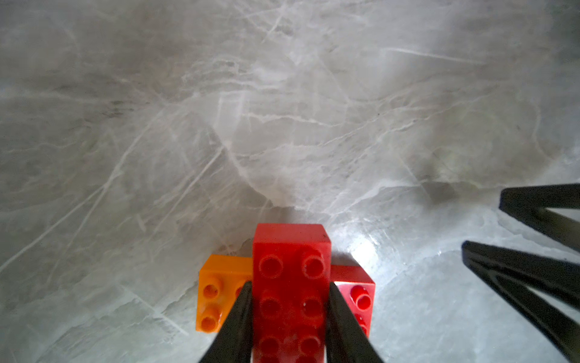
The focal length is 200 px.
Question: Next, the distance between the spot at pixel (100, 343) and the orange brick at pixel (216, 295).
Answer: A string stretched from the spot at pixel (100, 343) to the orange brick at pixel (216, 295) would measure 8.9 centimeters.

Question: Now determine: the orange brick at pixel (216, 295) or the red brick at pixel (291, 292), which is farther from the camera?
Answer: Between the orange brick at pixel (216, 295) and the red brick at pixel (291, 292), the object deeper in the scene is the orange brick.

Question: Report the point-to-point distance between the spot at pixel (424, 226) and the red brick at pixel (291, 292).
Answer: The spot at pixel (424, 226) and the red brick at pixel (291, 292) sit about 10.3 centimeters from each other.

Question: Where along the depth axis is the spot at pixel (100, 343), counting from the camera?
Answer: Along the camera's viewing axis, the spot at pixel (100, 343) is 12.4 centimeters out.

Question: The spot at pixel (341, 303) is how far from the camera?
Answer: From the lens, the spot at pixel (341, 303) is about 7.9 centimeters away.

Question: How far is the spot at pixel (385, 173) from the spot at pixel (270, 237)?
Answer: The distance from the spot at pixel (385, 173) to the spot at pixel (270, 237) is 8.6 centimeters.

